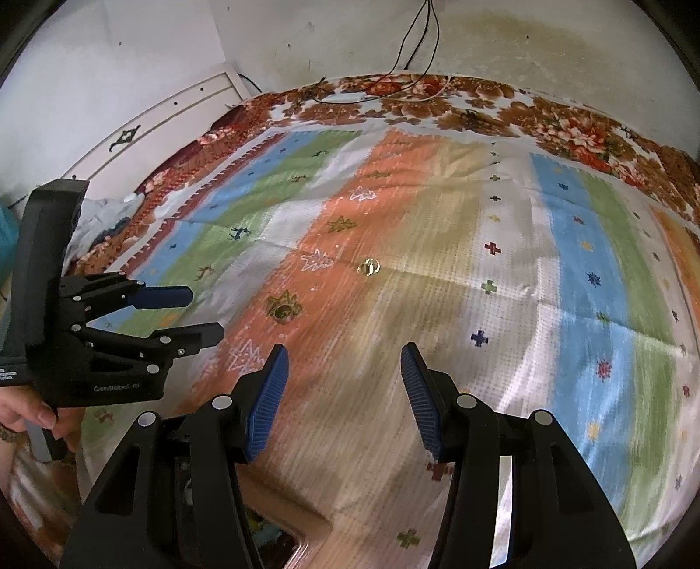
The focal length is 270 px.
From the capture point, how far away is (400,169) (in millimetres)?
408

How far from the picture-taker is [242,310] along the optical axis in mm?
272

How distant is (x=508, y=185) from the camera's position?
343 mm

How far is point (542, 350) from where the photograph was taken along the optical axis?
188mm

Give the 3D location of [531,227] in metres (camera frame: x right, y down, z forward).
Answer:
(0.231, -0.075, 0.277)

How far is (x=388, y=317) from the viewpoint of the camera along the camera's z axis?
0.243 meters

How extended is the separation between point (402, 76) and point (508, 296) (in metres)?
0.854

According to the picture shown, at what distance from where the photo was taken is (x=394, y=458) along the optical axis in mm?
165

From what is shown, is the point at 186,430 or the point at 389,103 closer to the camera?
the point at 186,430

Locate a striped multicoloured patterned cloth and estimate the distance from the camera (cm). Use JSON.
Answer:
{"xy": [437, 271], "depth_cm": 26.3}

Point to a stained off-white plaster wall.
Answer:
(306, 39)

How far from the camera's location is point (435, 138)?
47.6 centimetres

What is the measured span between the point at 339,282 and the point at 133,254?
44.5 centimetres

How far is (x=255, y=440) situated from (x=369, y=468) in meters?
0.133

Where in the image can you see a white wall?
(131, 44)

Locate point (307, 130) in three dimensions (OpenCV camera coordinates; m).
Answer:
(-0.109, -0.413, 0.619)

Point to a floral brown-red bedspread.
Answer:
(568,127)

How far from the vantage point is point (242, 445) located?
0.061m

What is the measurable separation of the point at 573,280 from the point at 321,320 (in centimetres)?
27.9

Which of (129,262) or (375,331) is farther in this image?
(129,262)

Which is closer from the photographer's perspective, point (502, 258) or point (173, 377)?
point (173, 377)
